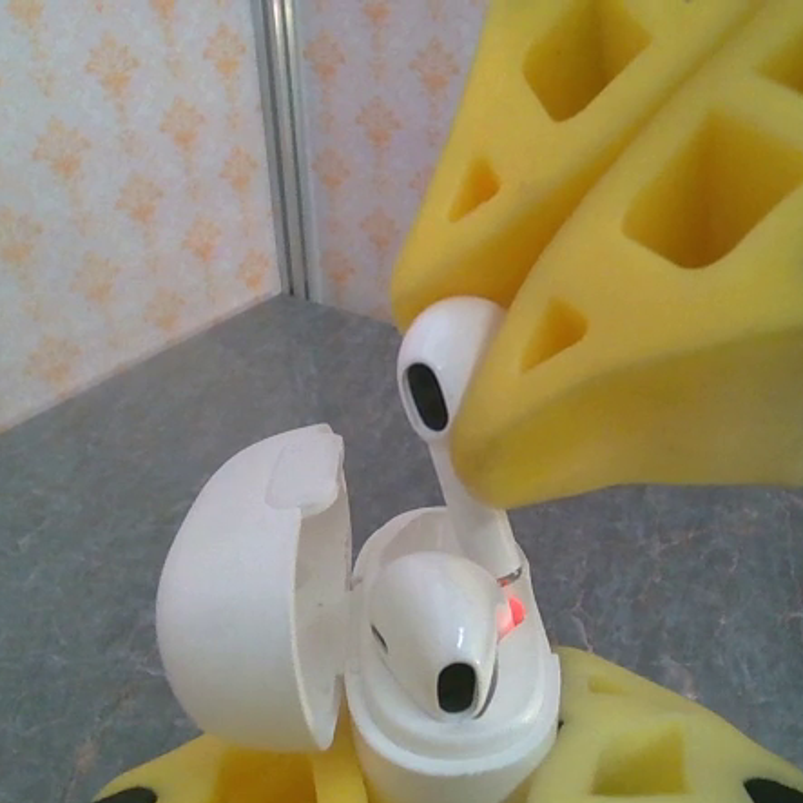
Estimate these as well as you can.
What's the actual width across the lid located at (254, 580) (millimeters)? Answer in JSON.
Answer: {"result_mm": 18}
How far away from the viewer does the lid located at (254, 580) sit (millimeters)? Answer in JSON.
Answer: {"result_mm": 58}
